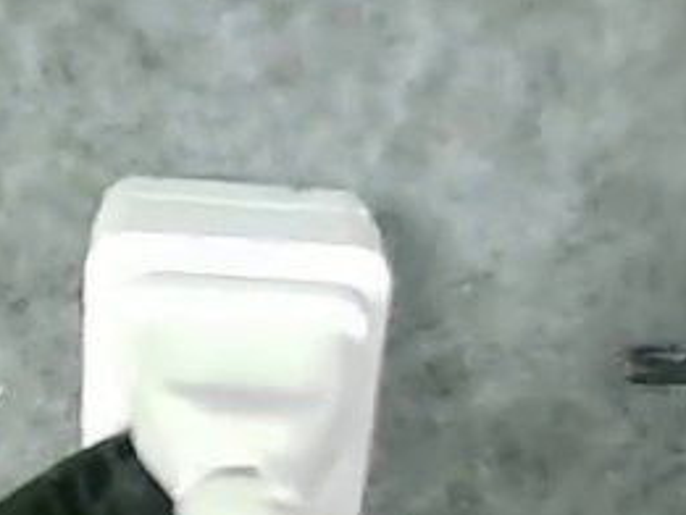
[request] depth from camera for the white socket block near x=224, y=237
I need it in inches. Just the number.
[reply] 4.4
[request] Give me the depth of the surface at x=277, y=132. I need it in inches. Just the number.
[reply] 5.0
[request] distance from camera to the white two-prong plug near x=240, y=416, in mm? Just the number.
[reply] 112
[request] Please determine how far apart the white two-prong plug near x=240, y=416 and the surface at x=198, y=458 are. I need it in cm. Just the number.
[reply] 0.6
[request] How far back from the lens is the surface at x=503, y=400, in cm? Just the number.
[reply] 14.3
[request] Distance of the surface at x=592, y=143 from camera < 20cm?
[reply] yes
